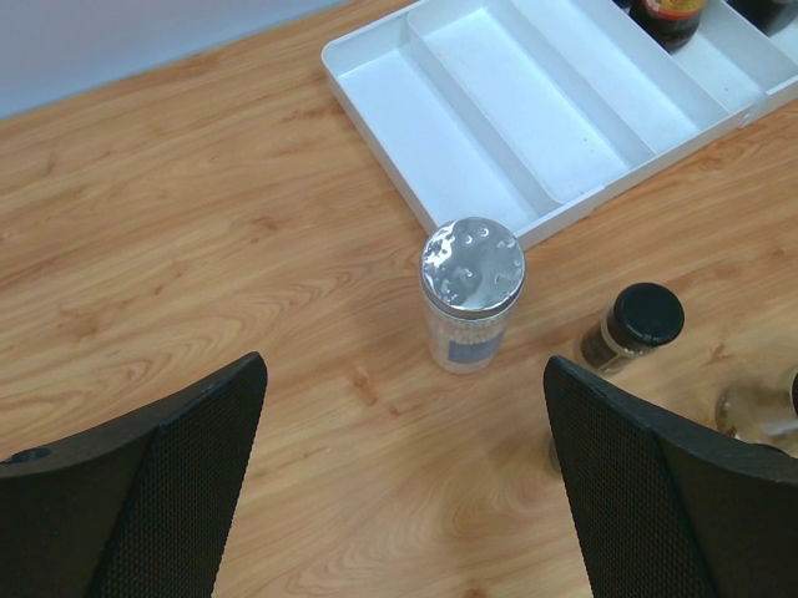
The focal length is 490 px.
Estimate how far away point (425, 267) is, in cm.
26.5
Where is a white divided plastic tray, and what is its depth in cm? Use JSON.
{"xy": [516, 112], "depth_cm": 47.0}
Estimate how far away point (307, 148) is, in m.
0.48
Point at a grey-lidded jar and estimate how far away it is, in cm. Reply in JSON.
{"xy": [471, 258], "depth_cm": 26.4}
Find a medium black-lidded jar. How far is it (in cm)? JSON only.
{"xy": [644, 320], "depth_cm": 29.0}
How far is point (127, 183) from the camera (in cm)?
47.9
